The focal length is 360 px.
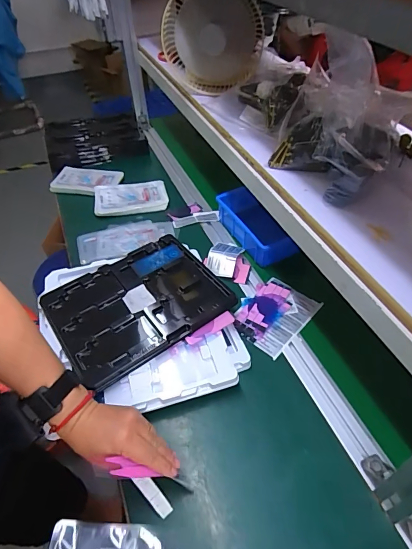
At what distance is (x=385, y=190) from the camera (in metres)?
0.509

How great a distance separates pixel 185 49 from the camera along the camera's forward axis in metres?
0.708

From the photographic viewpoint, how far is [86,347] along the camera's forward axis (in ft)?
1.869

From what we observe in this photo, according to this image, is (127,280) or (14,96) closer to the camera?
(127,280)

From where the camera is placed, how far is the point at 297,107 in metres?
0.624

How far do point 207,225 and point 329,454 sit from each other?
518 mm

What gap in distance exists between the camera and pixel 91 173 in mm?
955

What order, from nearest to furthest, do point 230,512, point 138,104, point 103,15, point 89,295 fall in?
point 230,512 < point 89,295 < point 103,15 < point 138,104

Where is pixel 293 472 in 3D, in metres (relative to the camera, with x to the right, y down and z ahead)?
(0.118, 0.268, 0.492)

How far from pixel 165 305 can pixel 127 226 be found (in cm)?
28.8

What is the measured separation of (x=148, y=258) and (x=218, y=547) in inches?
17.94

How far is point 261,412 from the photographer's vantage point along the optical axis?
0.541 meters

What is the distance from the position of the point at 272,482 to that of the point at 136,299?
344 millimetres

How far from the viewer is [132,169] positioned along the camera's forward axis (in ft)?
3.523

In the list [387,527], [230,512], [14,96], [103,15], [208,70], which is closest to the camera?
[387,527]

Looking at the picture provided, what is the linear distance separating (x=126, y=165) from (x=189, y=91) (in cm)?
37.1

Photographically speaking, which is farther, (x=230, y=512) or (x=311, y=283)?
(x=311, y=283)

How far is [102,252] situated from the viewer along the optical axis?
790mm

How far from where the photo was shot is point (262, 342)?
0.615 metres

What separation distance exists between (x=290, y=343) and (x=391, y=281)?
0.222m

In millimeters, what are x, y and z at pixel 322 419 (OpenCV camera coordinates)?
(170, 211, 529)

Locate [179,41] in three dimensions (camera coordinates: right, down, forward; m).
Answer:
(-0.051, -0.446, 0.697)

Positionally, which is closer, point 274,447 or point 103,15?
point 274,447
